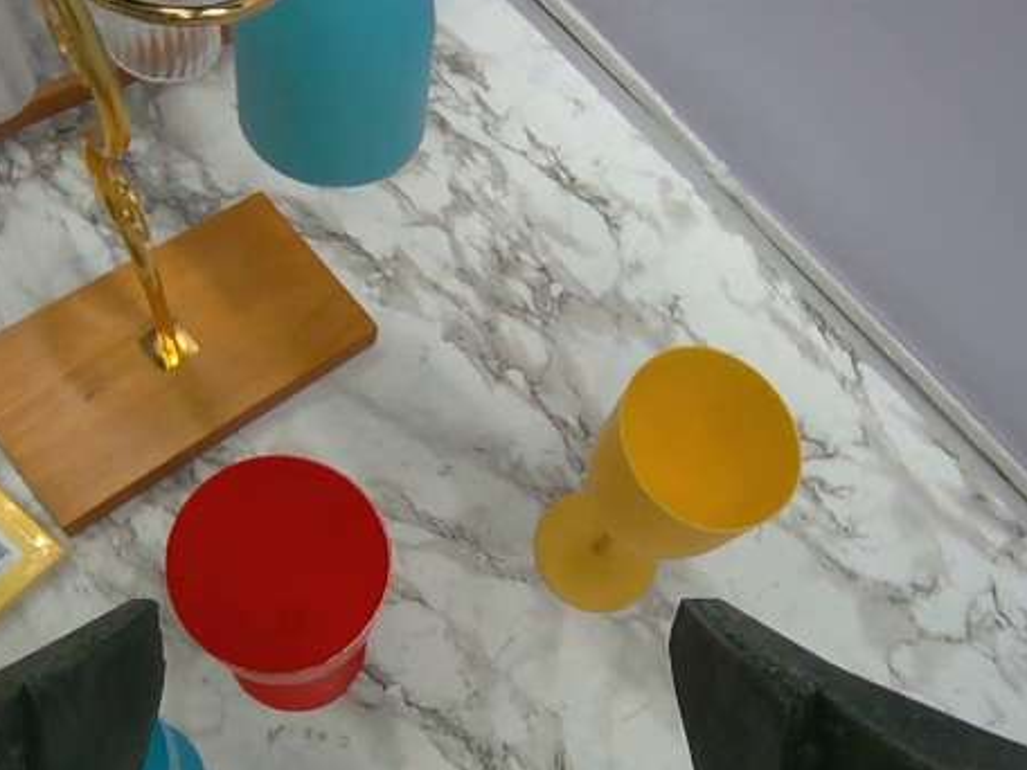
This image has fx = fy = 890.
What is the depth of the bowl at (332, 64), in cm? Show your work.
True size ≈ 7.5 cm
Edges: (237, 75), (431, 75)
Apparent size = 431 − 237 = 194 px
Distance from the camera = focal length × true size ÷ apparent size = 890 × 7.5 ÷ 194 = 34.4 cm
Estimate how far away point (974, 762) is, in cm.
7.8
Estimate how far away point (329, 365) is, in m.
0.53
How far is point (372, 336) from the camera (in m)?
0.54
